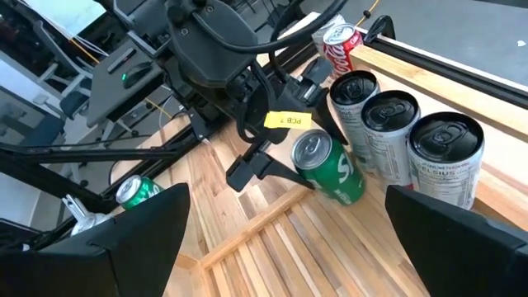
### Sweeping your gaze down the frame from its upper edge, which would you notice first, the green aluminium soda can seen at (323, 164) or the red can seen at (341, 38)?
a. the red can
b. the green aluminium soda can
a. the red can

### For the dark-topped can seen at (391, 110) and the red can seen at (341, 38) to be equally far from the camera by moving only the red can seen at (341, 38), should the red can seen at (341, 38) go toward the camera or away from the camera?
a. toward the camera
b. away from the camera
a. toward the camera

